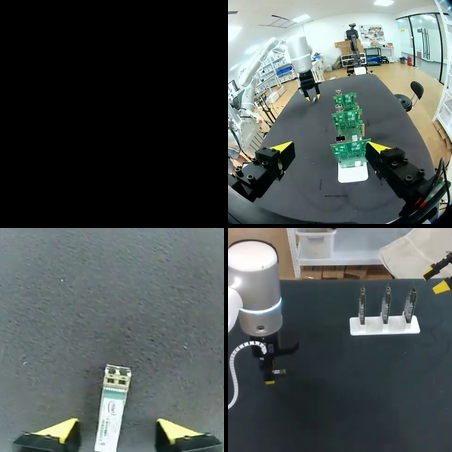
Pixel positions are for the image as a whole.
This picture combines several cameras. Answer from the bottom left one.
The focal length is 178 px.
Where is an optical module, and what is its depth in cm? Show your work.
Position in the image: (110, 418)
Edges: (99, 407), (123, 411)
Apparent size = sqrt((123 - 99)^2 + (411 - 407)^2) = 24 px
Physical size ≈ 1.3 cm
Distance from the camera = focal length * physical size / apparent size = 178 * 1.3 / 24 = 9.6 cm
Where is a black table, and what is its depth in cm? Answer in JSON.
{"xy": [93, 275], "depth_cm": 9.7}
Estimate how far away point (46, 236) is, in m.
0.093
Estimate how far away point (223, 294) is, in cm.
10.1
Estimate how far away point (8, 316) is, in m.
0.098
